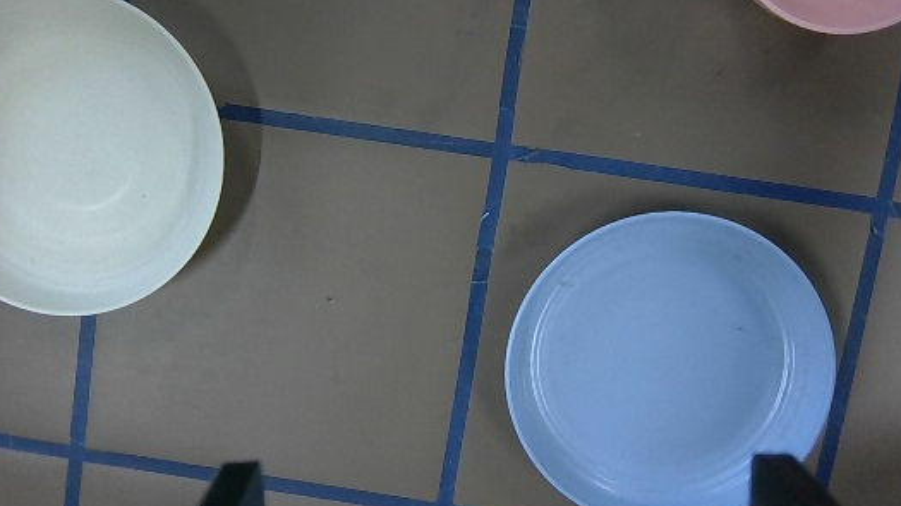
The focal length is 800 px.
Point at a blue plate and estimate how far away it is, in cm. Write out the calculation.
Position in the image: (671, 369)
Edge pixels: (541, 474), (795, 262)
Size in the image = sqrt((795 - 541)^2 + (474 - 262)^2) = 331 px
Actual size: about 20.3 cm
Depth = focal length * actual size / size in the image = 800 * 20.3 / 331 = 49.1 cm
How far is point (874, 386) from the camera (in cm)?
51.0
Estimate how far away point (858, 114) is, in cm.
49.1
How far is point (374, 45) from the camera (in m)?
0.497
